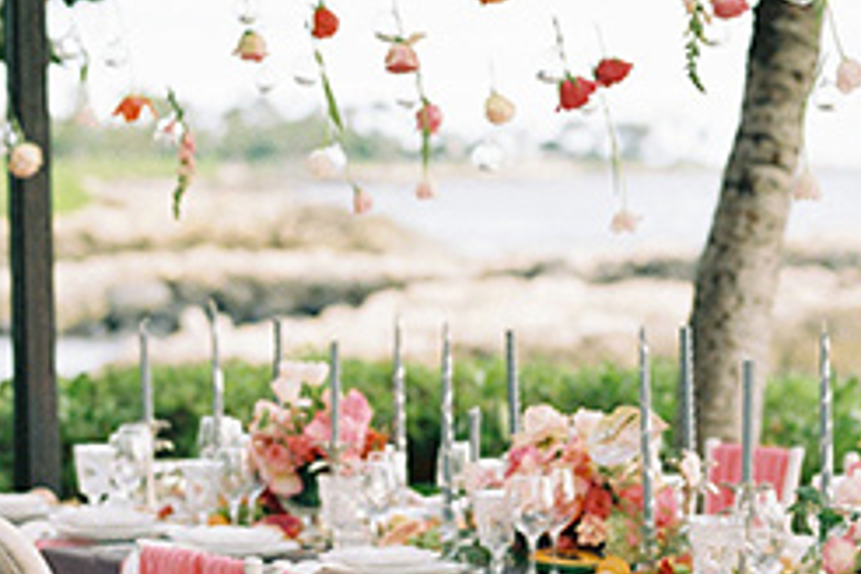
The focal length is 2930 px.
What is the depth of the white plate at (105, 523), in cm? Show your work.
Edge pixels: (51, 526), (159, 526)
Real span ≈ 24.0 cm
Span in the image = 159 − 51 = 108 px
Depth = focal length × real span ÷ span in the image = 2930 × 24.0 ÷ 108 = 651.1 cm
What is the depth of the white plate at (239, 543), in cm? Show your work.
Edge pixels: (169, 540), (295, 541)
Real span ≈ 26.5 cm
Span in the image = √((295 − 169)² + (541 − 540)²) = 126 px
Depth = focal length × real span ÷ span in the image = 2930 × 26.5 ÷ 126 = 616.2 cm
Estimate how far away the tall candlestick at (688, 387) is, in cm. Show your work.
Edge pixels: (684, 324), (688, 452)
Real span ≈ 24.1 cm
Span in the image = √((688 − 684)² + (452 − 324)²) = 128 px
Depth = focal length × real span ÷ span in the image = 2930 × 24.1 ÷ 128 = 551.7 cm
